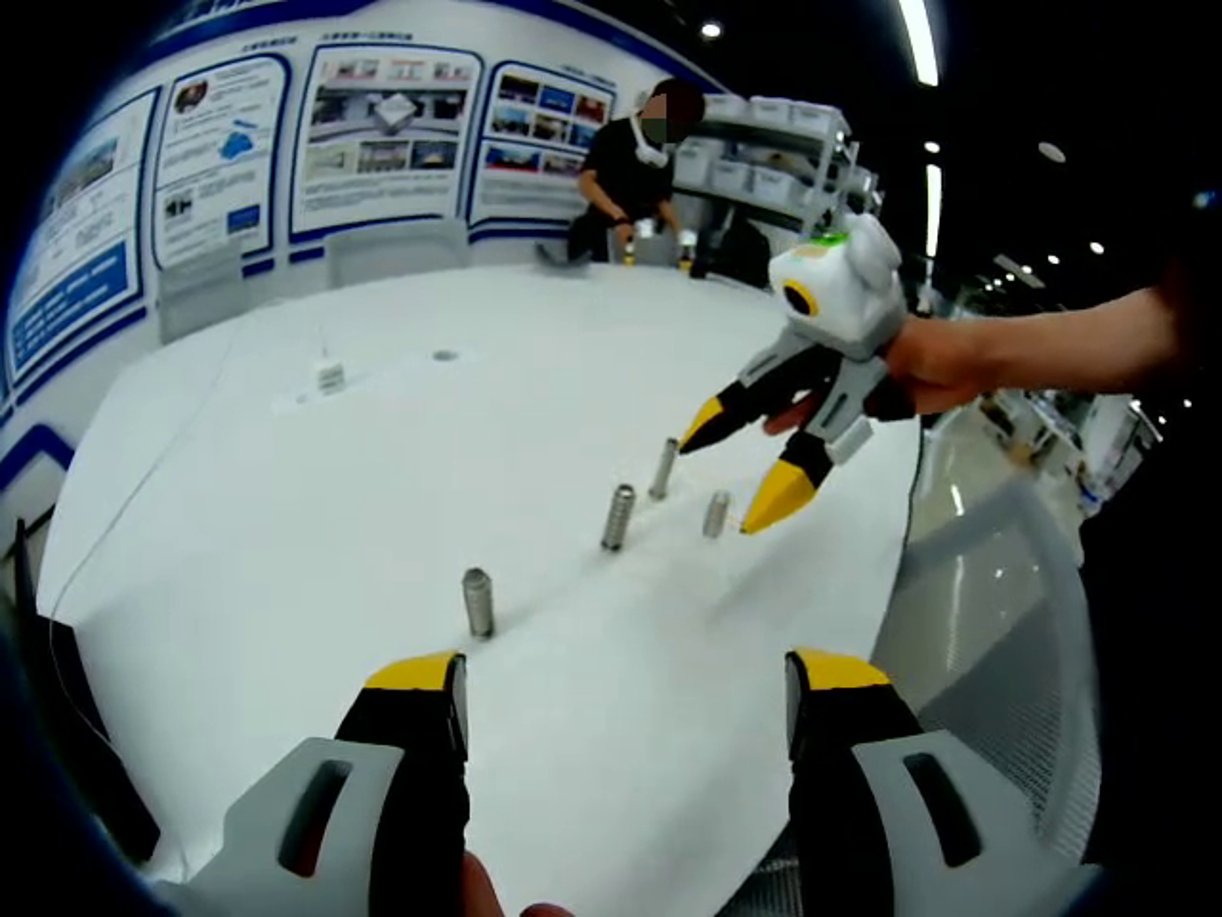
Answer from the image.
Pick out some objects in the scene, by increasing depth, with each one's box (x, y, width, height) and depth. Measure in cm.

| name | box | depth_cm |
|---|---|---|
| silver metal bolt | [462, 567, 33, 73] | 19.1 |
| silver metal bolt | [601, 485, 35, 67] | 27.1 |
| silver metal bolt | [703, 491, 28, 48] | 33.9 |
| silver metal bolt | [649, 437, 29, 64] | 35.7 |
| white chair | [325, 220, 145, 68] | 78.8 |
| white storage bin | [752, 166, 50, 40] | 198.6 |
| white storage bin | [710, 160, 42, 35] | 214.9 |
| white storage bin | [674, 145, 40, 42] | 221.0 |

